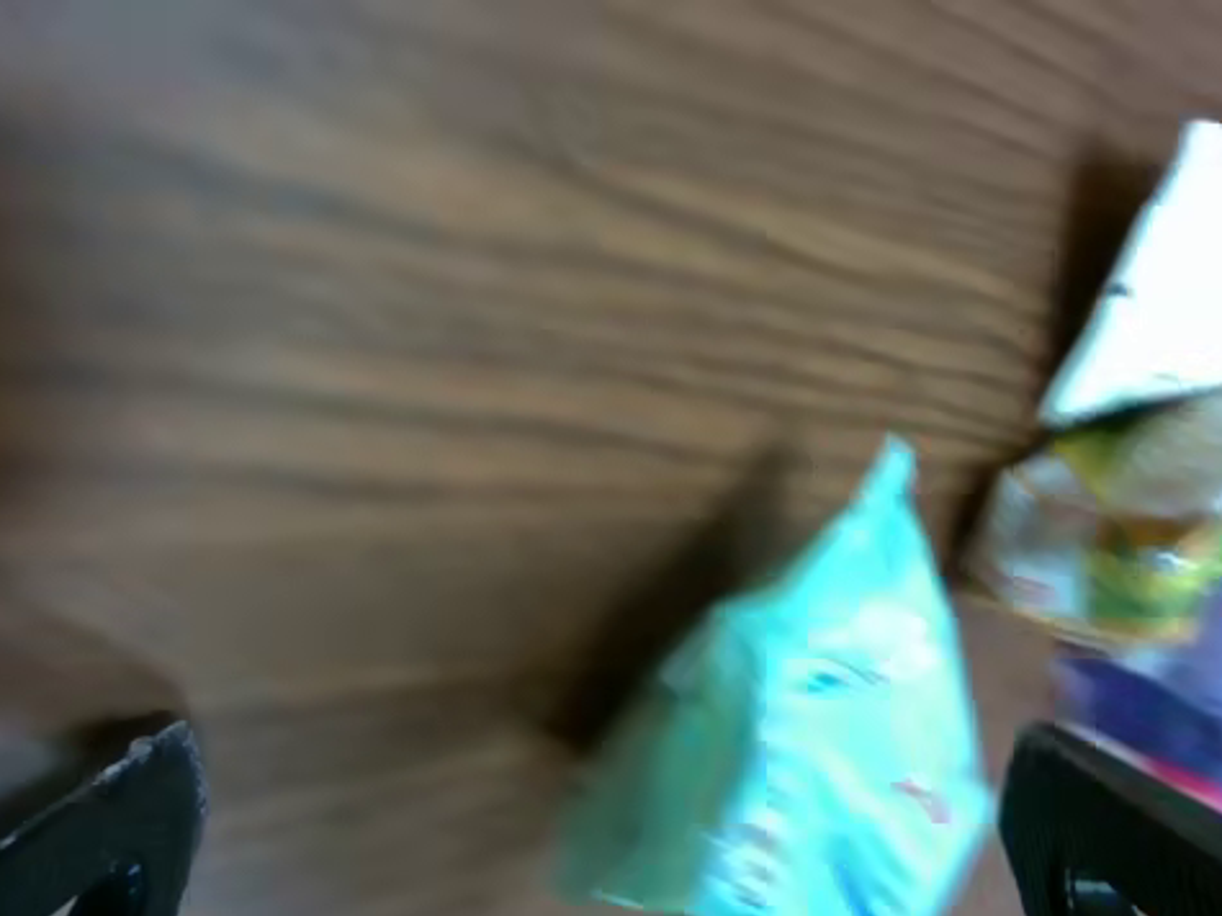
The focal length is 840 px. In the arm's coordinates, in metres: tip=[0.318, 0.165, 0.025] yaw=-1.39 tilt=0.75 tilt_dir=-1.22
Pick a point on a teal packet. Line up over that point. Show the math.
Teal packet: at (783, 806)
Spot straight below the gripper: (446, 658)
Offset right in the picture ~ 0.029 m
Offset up in the picture ~ -0.016 m
Picture right, in the arm's axes = (cos(yaw), sin(yaw)) = (cos(-1.39), sin(-1.39)) = (0.180, -0.984)
Picture up, in the arm's axes = (-sin(yaw), cos(yaw)) = (0.984, 0.180)
Move = offset right * picture right + offset up * picture up = 0.029 * (0.180, -0.984) + (-0.016) * (0.984, 0.180) = (-0.011, -0.031) m
New position = tip + move = (0.318, 0.165) + (-0.011, -0.031) = (0.307, 0.134) m
Length of the move = sqrt((-0.011)**2 + (-0.031)**2) = 0.033 m
Lined up before the move (within 0.02 m)? 0.033 >= 0.02, so no
